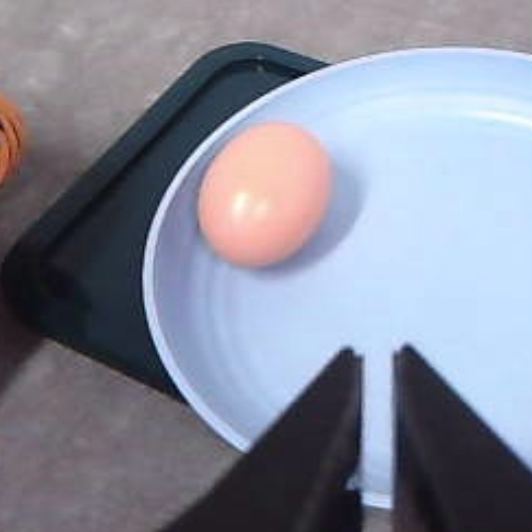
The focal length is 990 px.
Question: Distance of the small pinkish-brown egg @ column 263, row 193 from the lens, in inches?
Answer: 13.0 inches

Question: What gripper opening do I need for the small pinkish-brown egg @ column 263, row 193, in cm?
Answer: 5.2 centimeters

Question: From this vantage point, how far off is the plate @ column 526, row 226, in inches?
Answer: 14.1 inches

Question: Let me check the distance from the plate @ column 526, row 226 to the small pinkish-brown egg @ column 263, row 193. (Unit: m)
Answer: 0.097 meters

